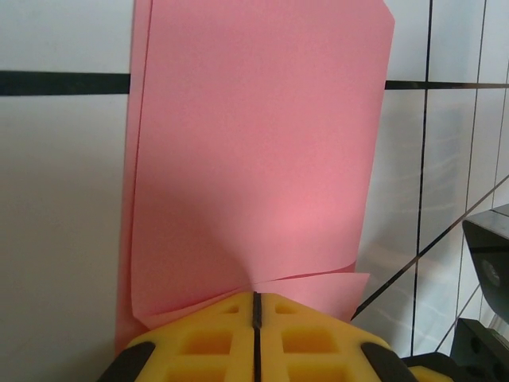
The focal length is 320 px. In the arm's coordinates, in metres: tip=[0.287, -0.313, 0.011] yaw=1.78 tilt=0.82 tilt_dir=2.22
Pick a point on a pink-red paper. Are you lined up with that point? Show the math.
Pink-red paper: pixel (255, 101)
Where the gripper would land, going straight down: (249, 303)
Error right in the picture ≈ 0.001 m
Error up in the picture ≈ 0.060 m
Picture right, in the arm's axes = (cos(yaw), sin(yaw)) = (cos(1.78), sin(1.78)) = (-0.208, 0.978)
Picture up, in the arm's axes = (-sin(yaw), cos(yaw)) = (-0.978, -0.208)
Move = error right × picture right + error up × picture up = 0.001 × (-0.208, 0.978) + 0.060 × (-0.978, -0.208) = (-0.059, -0.012) m
New position = tip + move = (0.287, -0.313) + (-0.059, -0.012) = (0.228, -0.325) m
Distance to move = √((-0.059)² + (-0.012)²) = 0.060 m
Lined up (within 0.02 m)? 0.060 ≥ 0.02, so no
